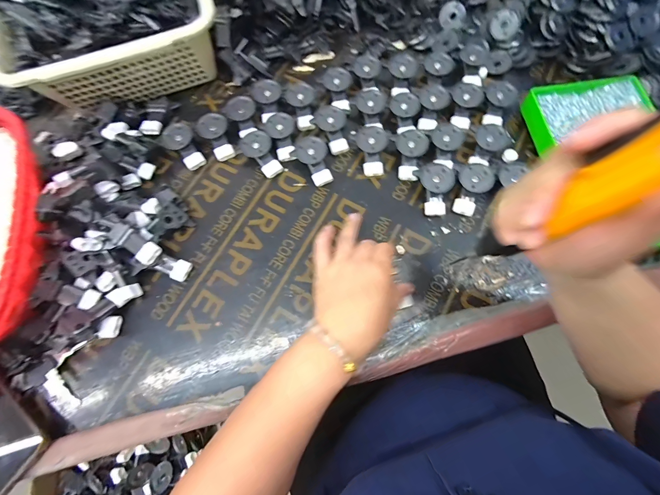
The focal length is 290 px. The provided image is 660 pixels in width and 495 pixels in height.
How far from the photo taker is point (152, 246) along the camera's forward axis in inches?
14.56

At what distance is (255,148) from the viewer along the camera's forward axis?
42.1cm

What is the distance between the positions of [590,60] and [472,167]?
25.2 cm

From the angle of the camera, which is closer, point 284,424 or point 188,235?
point 284,424

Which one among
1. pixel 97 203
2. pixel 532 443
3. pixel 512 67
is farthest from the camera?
pixel 512 67

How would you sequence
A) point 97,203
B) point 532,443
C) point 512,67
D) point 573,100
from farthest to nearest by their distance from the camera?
point 512,67 → point 573,100 → point 97,203 → point 532,443

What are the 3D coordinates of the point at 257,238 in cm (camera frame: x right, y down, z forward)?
(-10.1, -1.2, 40.7)

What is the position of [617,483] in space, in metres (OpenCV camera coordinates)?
(0.177, 0.145, 0.180)

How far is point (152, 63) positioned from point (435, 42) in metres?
0.442

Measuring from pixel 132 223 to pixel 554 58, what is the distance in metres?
0.673

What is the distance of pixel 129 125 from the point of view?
1.477 feet

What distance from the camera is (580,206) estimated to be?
0.603 ft

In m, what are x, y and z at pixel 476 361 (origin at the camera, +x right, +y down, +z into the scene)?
(0.236, 0.182, 0.471)

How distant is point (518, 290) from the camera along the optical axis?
370 mm

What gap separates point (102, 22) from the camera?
0.408 m

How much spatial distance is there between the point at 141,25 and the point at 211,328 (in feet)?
1.452

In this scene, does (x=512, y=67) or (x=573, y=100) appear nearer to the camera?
(x=573, y=100)

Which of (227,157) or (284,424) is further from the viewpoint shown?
(227,157)

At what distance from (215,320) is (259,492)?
0.632ft

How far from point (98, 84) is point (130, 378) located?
0.406 meters

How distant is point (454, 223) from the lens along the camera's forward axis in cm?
40.0

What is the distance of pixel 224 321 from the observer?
1.219 feet

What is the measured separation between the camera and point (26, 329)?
350 mm
